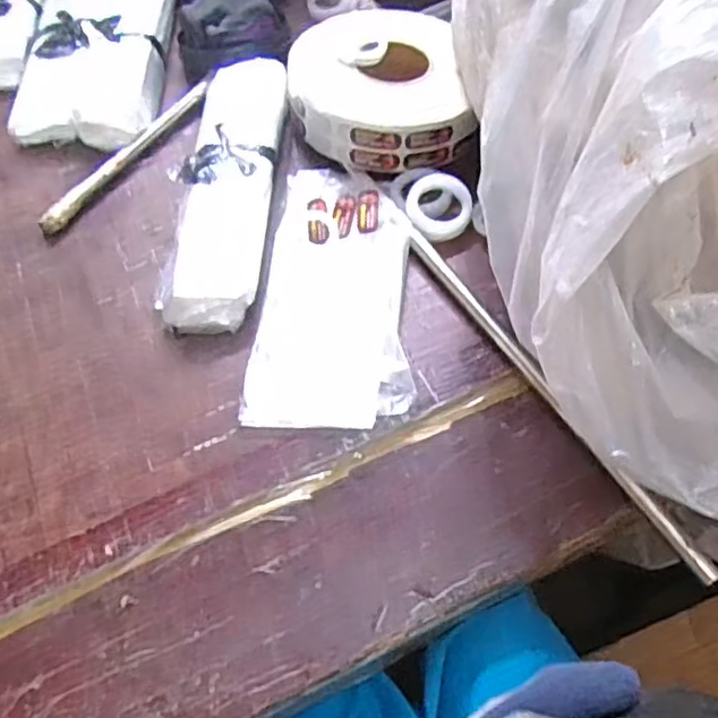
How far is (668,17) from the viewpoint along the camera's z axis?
31.0cm

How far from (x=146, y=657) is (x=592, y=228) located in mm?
367

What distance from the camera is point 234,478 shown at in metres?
0.497

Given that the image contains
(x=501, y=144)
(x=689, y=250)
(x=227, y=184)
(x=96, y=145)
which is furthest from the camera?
(x=96, y=145)

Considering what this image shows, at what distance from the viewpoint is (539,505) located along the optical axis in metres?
0.476

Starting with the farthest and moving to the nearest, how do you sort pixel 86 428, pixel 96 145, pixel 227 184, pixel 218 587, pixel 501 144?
1. pixel 96 145
2. pixel 227 184
3. pixel 86 428
4. pixel 218 587
5. pixel 501 144

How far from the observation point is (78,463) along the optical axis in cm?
50.8

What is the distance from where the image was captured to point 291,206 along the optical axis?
0.630 metres

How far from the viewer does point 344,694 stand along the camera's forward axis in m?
0.471

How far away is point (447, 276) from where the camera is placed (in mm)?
583

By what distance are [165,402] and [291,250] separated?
0.176 meters

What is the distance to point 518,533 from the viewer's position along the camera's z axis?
0.466 meters

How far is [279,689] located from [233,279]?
317 mm

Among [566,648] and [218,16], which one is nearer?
[566,648]

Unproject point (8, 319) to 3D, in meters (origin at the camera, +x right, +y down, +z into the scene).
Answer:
(-0.301, -0.034, 0.586)

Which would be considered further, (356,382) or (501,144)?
(356,382)

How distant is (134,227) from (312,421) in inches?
10.97

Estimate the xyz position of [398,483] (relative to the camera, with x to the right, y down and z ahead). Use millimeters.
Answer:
(28, 89, 489)

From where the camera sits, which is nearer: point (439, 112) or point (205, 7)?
point (439, 112)

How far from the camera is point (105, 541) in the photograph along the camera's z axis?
47.5 centimetres

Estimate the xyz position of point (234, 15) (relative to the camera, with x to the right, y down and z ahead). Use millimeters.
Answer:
(-134, -372, 738)

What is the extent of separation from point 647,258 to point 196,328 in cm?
35.8

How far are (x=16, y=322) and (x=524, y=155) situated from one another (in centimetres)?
44.3
